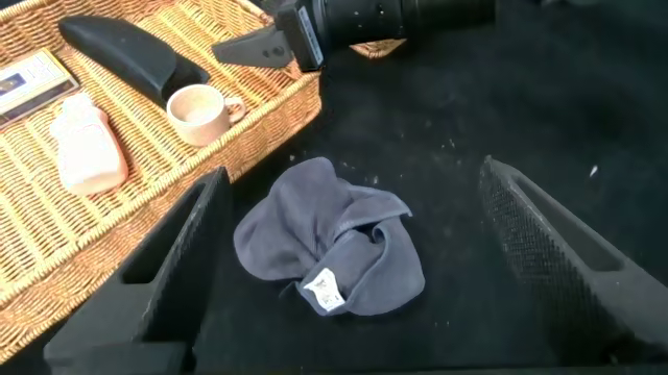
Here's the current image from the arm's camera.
When the grey cloth seen at [324, 235] and the cup seen at [198, 105] are compared by distance to the camera, the closer is the grey cloth.
In the real scene, the grey cloth seen at [324, 235] and the cup seen at [198, 105] are separated by 19.8 cm, point to point.
The true width of the grey cloth seen at [324, 235] is 14.9 cm.
